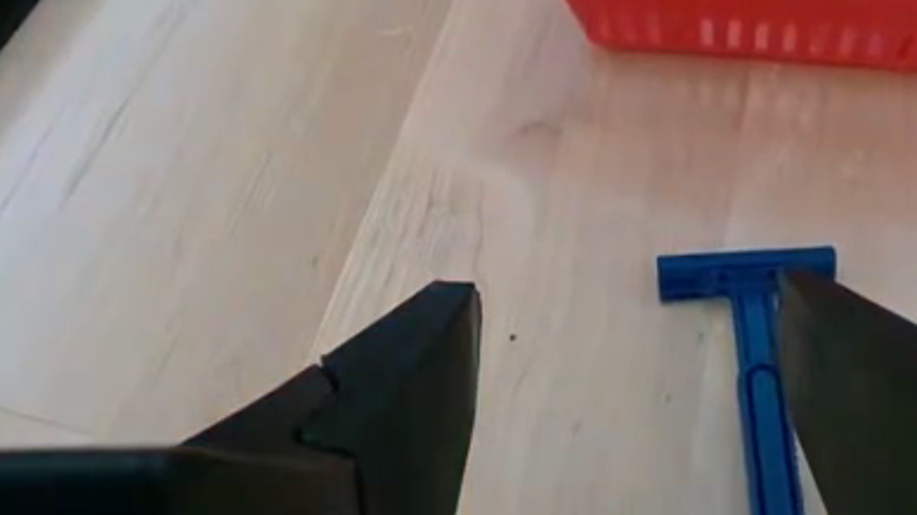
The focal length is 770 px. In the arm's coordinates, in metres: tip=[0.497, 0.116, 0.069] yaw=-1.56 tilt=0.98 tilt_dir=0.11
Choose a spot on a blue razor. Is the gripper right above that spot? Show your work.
Blue razor: pixel (750, 367)
Going straight down, the gripper lands at: (650, 434)
Error right in the picture ≈ 0.023 m
Error up in the picture ≈ 0.013 m
Picture right, in the arm's axes = (cos(yaw), sin(yaw)) = (cos(-1.56), sin(-1.56)) = (0.011, -1.000)
Picture up, in the arm's axes = (-sin(yaw), cos(yaw)) = (1.000, 0.011)
Move = error right × picture right + error up × picture up = 0.023 × (0.011, -1.000) + 0.013 × (1.000, 0.011) = (0.013, -0.023) m
Target = tip + move = (0.497, 0.116) + (0.013, -0.023) = (0.510, 0.093) m
Length of the move = √(0.013² + (-0.023)²) = 0.026 m
Lined up (within 0.02 m)? 0.026 ≥ 0.02, so no
